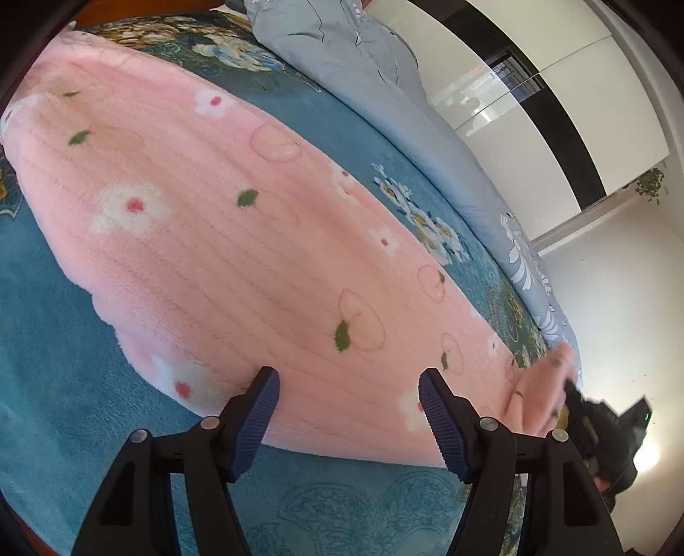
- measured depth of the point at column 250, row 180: 5.8 inches
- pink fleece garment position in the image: column 239, row 256
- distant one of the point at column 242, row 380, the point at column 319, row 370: the point at column 319, row 370
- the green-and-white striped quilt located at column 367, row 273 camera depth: green-and-white striped quilt not found
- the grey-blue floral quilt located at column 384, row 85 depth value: 20.3 inches
